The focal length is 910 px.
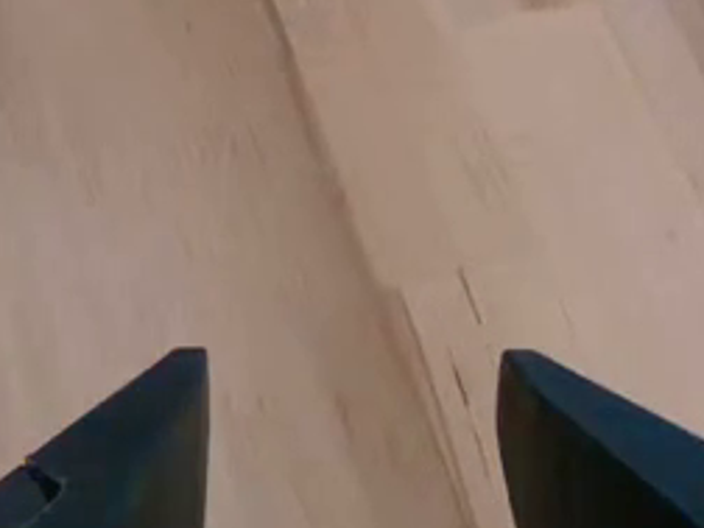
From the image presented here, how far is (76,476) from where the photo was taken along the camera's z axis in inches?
2.81

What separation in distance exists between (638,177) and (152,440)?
192 mm

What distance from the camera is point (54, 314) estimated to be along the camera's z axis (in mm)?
192

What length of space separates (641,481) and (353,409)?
0.128 metres

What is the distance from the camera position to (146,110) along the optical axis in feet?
0.704

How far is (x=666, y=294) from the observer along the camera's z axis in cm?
23.2

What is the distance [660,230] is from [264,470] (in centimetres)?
12.0

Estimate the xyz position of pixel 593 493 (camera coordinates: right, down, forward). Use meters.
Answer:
(0.022, 0.021, 0.085)

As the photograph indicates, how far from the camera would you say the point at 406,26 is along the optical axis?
0.242 meters

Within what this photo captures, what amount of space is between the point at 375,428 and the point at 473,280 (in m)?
0.044

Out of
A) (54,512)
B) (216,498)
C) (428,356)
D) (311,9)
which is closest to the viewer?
(54,512)

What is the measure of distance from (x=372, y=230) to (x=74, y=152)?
0.237ft

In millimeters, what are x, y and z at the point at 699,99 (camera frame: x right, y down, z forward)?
(95, -46, 258)

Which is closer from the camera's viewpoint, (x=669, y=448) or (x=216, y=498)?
(x=669, y=448)

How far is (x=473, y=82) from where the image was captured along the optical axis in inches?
9.47

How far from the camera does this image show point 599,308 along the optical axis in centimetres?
22.6

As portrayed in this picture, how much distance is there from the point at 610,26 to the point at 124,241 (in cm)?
15.0

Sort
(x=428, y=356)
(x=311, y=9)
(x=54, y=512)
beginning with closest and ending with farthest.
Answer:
(x=54, y=512) → (x=428, y=356) → (x=311, y=9)

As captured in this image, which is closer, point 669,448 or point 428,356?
point 669,448

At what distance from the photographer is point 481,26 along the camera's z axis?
0.248 metres

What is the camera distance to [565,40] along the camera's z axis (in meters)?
0.253

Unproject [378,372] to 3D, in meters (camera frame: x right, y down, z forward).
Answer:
(0.005, 0.024, 0.206)

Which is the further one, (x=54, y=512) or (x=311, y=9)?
(x=311, y=9)
